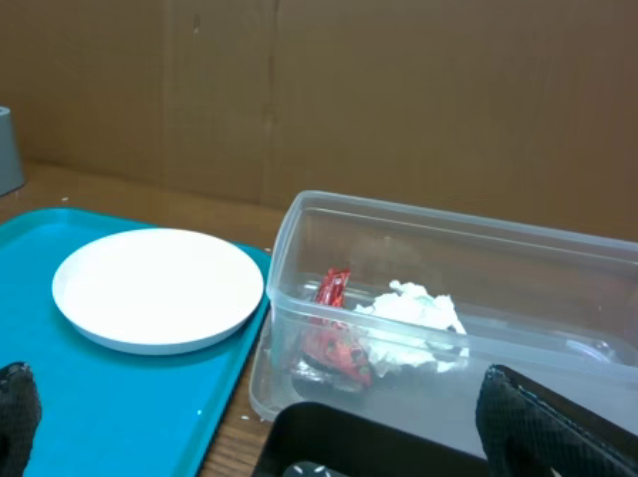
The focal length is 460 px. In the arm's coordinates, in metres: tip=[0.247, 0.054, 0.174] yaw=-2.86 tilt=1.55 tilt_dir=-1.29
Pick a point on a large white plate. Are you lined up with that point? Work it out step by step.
Large white plate: pixel (157, 290)
Where the gripper would land if lowered straight down: below the image
Offset right in the image ≈ -0.076 m
Offset up in the image ≈ 0.287 m
Image right, in the arm's axes = (cos(yaw), sin(yaw)) = (cos(-2.86), sin(-2.86)) = (-0.961, -0.278)
Image up, in the arm's axes = (-sin(yaw), cos(yaw)) = (0.278, -0.961)
Move = offset right × image right + offset up × image up = -0.076 × (-0.961, -0.278) + 0.287 × (0.278, -0.961) = (0.153, -0.255) m
Goal = tip + move = (0.247, 0.054) + (0.153, -0.255) = (0.400, -0.201) m
Distance to move = √(0.153² + (-0.255)²) = 0.297 m
Lined up (within 0.02 m)? 0.297 ≥ 0.02, so no
